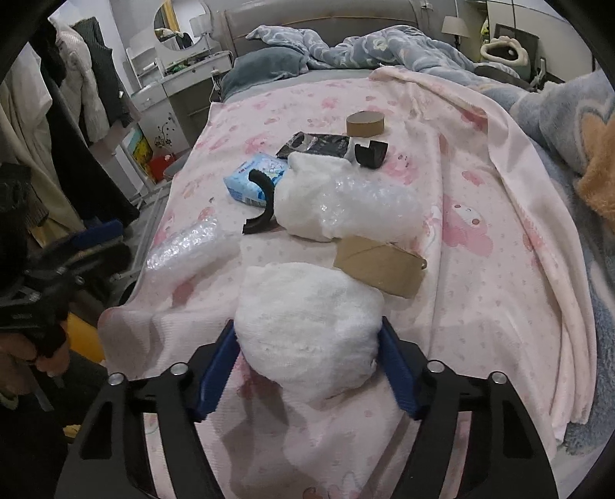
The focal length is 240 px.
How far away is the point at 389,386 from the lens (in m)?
0.083

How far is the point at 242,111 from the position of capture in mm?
469

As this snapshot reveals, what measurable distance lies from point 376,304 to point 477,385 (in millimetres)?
58

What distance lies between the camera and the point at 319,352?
0.087 meters

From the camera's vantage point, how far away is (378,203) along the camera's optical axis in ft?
0.428

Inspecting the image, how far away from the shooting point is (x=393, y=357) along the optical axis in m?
0.082

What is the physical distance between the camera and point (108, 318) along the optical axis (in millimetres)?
141

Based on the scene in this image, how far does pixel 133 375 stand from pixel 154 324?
51 millimetres

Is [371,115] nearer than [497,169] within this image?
No

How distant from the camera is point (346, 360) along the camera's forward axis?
88mm

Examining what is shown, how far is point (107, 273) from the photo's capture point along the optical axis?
0.102 meters

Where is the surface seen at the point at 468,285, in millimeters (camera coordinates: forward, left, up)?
(124, -103, -17)

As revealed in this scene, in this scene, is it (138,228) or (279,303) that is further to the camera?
(138,228)

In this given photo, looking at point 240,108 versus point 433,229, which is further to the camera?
point 240,108

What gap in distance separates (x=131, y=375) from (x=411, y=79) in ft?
1.723

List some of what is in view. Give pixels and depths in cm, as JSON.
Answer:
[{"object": "pink cartoon-print blanket", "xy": [481, 269], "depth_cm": 12.8}, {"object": "white fluffy wad", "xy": [308, 326], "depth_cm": 9.1}]

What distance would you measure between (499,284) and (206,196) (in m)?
0.285

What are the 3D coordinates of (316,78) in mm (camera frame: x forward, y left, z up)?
(645, -32, 628)
